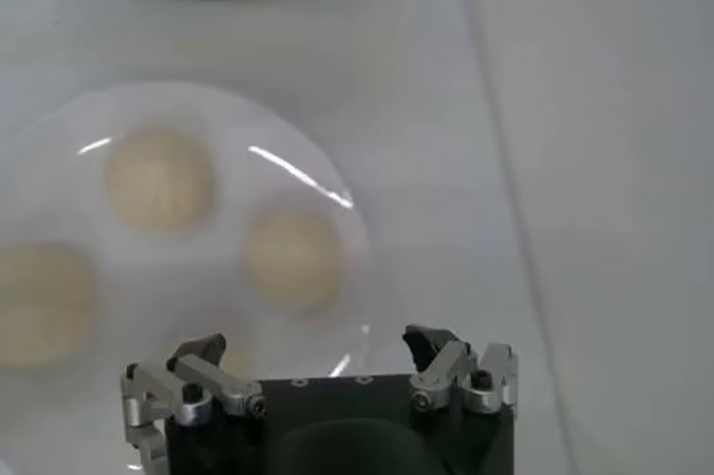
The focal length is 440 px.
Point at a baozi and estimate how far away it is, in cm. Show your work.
Location: (292, 256)
Edge pixels: (243, 258), (342, 258)
Size in pixels = 342 - 243 = 99 px
Physical size ≈ 8.8 cm
Depth = focal length * physical size / size in pixels = 440 * 8.8 / 99 = 39.1 cm
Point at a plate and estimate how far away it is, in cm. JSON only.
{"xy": [11, 172], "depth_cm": 31.0}
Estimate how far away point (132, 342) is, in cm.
32.3
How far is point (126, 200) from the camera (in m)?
0.338
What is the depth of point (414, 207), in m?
0.446
